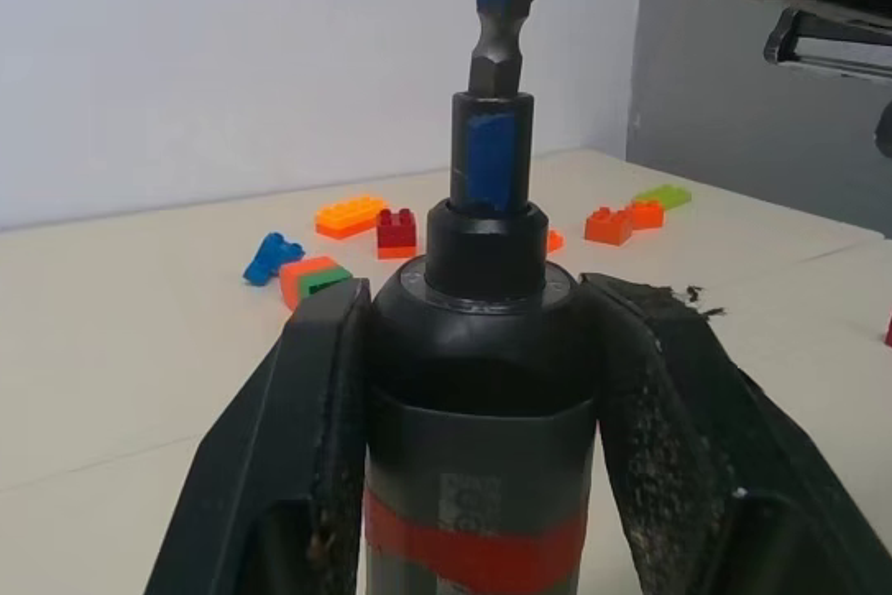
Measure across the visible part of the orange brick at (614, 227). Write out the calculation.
True span: about 3.9 cm
Edge pixels: (586, 222), (631, 230)
Span in the image = sqrt((631 - 586)^2 + (230 - 222)^2) = 46 px
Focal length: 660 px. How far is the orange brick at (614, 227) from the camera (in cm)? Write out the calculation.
Depth = focal length * true span / span in the image = 660 * 3.9 / 46 = 56.0 cm
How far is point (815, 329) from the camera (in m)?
0.406
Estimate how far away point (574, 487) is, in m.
0.086
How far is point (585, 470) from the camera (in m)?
0.088
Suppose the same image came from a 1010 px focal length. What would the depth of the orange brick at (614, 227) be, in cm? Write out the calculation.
Depth = focal length * true span / span in the image = 1010 * 3.9 / 46 = 85.6 cm
